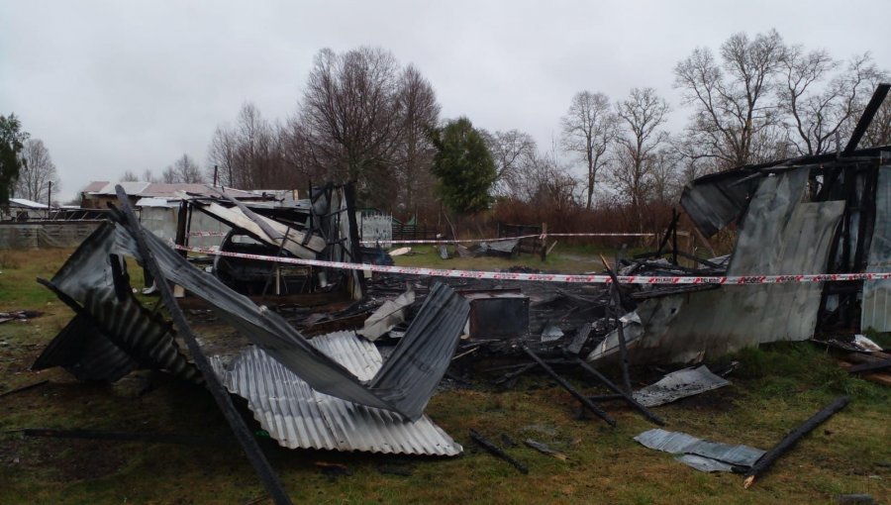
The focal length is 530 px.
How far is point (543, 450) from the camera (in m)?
4.172
